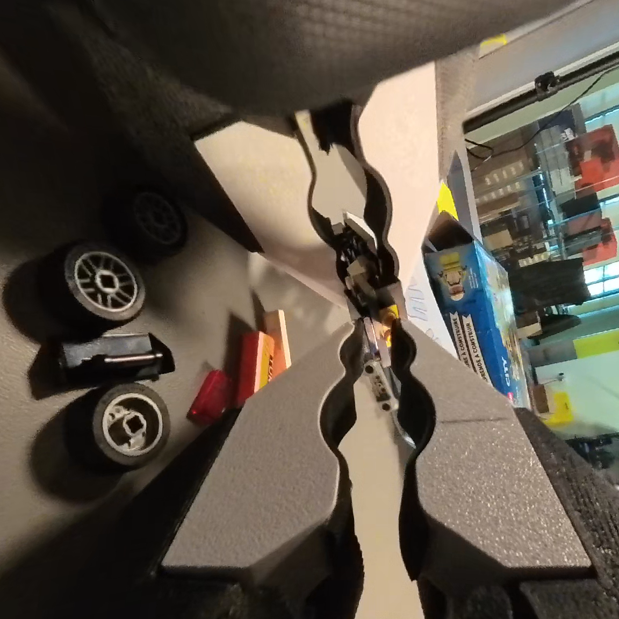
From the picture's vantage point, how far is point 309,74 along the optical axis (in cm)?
3.9

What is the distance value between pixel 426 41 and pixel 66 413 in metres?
0.103

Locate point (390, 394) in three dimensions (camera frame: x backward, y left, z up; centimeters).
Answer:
(-21.8, -4.4, -4.6)

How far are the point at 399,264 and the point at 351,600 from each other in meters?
0.134

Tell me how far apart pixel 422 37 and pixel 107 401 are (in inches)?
3.75

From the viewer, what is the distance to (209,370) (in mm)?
143

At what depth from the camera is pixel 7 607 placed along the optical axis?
3.35 inches

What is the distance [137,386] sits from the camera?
110 mm

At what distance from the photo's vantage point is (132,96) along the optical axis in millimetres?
111

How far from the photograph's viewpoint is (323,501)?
71 mm

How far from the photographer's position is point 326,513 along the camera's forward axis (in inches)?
2.70

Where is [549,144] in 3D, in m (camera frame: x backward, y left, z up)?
(-3.357, -1.928, 1.278)

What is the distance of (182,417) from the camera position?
0.129 meters

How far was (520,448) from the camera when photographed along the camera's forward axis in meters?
0.076

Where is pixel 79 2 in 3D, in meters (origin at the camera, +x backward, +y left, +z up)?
(-0.099, 0.042, 0.056)
